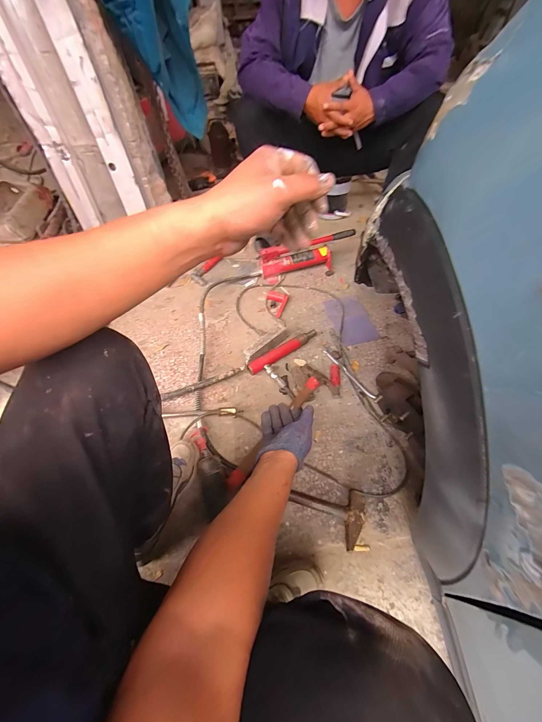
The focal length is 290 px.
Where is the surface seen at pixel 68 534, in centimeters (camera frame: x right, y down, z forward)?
(-21.7, 18.6, 30.9)

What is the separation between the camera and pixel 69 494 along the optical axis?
1.042ft

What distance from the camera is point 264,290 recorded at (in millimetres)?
1144

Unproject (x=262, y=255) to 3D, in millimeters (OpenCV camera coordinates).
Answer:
(-31, -402, 1096)

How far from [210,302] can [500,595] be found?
3.420 feet

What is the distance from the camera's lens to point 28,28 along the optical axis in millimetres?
769

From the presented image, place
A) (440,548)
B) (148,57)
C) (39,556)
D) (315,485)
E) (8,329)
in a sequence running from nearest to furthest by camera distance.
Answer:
(8,329) < (39,556) < (440,548) < (315,485) < (148,57)

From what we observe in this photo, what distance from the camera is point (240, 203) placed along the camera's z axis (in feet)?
0.871

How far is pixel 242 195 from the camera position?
0.264 meters

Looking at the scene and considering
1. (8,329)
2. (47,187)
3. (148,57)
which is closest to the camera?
(8,329)

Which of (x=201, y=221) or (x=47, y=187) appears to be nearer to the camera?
(x=201, y=221)

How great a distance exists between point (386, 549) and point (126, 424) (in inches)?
24.38

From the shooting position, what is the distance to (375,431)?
2.599ft

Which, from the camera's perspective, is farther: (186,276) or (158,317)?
(186,276)

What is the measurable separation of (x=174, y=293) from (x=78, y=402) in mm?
889

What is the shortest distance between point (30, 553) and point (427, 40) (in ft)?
4.678

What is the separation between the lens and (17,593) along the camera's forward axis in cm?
23.0

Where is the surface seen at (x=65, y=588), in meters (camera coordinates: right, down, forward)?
(-0.190, 0.210, 0.266)

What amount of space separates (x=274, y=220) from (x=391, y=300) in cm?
93.4

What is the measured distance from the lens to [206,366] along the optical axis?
93.4 centimetres

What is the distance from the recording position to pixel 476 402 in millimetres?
297

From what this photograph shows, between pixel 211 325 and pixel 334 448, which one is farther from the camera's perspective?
pixel 211 325

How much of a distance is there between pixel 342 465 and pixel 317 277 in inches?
29.91
